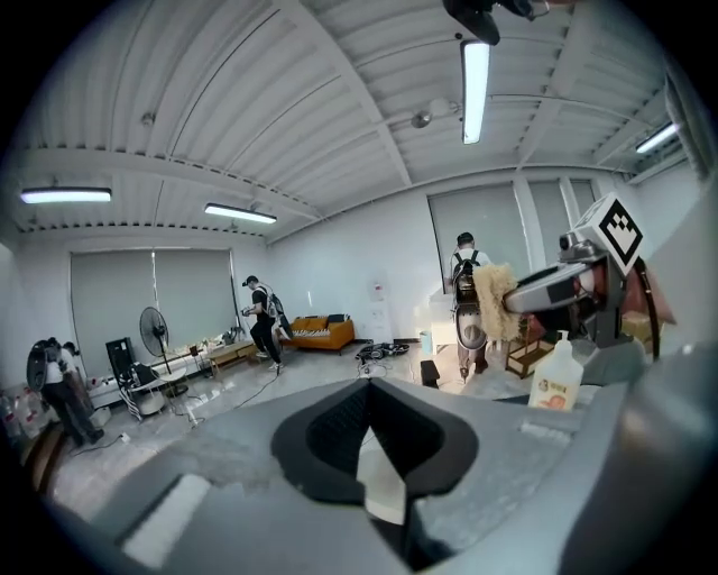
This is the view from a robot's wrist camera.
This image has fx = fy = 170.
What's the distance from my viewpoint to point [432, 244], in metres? Roughly 2.625 m.
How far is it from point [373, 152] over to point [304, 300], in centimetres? Roughly 320.4 cm.
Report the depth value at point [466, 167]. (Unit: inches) Roughly 79.7 in.
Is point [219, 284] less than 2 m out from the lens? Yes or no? No.
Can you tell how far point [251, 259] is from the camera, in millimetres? Roughly 3736 mm.
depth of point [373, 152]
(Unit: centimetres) Roughly 180.5 cm.
